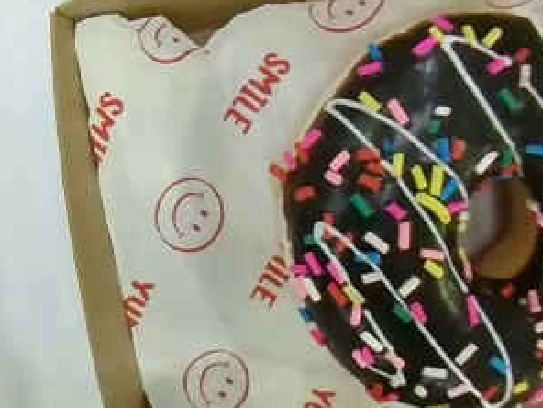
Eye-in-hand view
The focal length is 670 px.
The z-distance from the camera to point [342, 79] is 142mm.
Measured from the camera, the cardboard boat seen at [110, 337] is 147mm away.
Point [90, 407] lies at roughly 171mm from the camera.
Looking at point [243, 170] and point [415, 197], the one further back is point [243, 170].
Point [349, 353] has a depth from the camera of 146mm.
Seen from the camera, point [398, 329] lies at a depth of 138mm.
